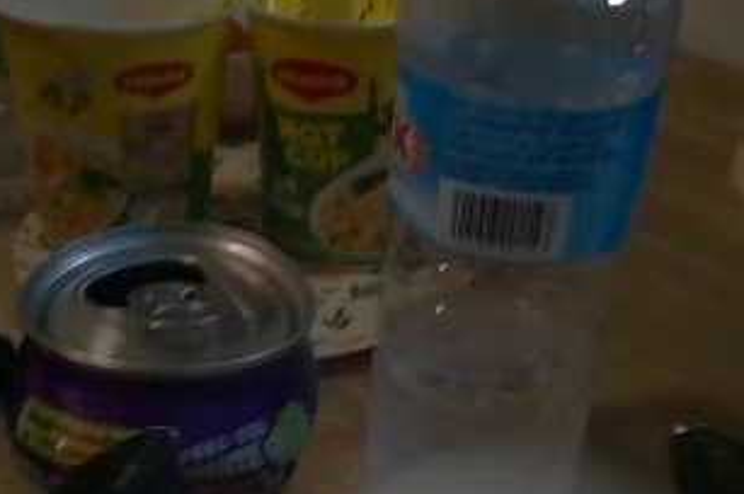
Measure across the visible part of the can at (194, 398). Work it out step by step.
True size ≈ 6.2 cm
Edge pixels: (57, 254), (284, 492)
Size in pixels = √((284 - 57)² + (492 - 254)²) = 329 px
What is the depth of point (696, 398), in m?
0.345
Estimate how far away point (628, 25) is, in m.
0.197
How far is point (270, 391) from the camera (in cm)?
16.7
